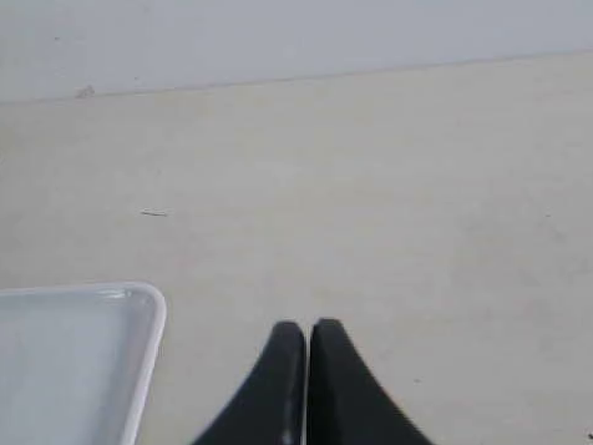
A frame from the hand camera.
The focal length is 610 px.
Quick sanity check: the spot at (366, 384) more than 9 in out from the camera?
No
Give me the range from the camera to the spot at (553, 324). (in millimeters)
353 mm
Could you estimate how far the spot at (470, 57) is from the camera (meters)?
0.66 m
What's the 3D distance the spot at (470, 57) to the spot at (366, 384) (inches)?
25 in
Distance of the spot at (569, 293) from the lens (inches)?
15 in
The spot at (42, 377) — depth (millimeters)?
355 mm
